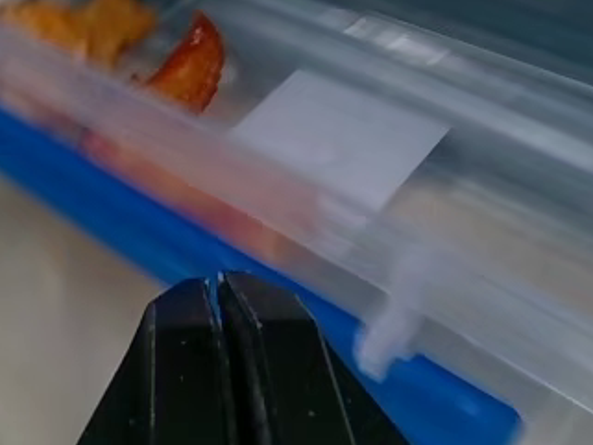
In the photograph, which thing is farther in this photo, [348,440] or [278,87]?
[278,87]

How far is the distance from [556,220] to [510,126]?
1.29 inches

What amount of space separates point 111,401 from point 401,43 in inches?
7.70

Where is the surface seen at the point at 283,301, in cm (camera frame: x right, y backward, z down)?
(-0.2, -8.2, 0.9)

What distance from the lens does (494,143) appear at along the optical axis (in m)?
0.22

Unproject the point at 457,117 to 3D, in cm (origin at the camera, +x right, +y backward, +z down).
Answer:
(4.5, -22.3, -3.0)

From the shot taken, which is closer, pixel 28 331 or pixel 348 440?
pixel 348 440

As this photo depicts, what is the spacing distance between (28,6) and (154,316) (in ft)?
0.59

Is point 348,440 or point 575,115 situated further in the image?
point 575,115

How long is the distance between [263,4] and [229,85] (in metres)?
0.04

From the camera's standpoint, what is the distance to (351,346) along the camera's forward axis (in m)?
0.12

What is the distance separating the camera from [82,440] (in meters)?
0.06

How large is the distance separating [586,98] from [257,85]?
0.10 m

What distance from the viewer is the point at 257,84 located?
0.762 ft

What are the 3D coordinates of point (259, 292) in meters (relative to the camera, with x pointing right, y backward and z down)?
(-0.004, -0.084, 0.008)

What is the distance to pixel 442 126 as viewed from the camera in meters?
0.22

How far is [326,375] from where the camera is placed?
0.231ft

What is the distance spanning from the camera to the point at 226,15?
0.830 ft

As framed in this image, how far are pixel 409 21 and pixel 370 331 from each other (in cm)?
15.3

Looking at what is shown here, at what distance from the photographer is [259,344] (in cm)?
7.2

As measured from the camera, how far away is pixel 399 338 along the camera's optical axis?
124mm
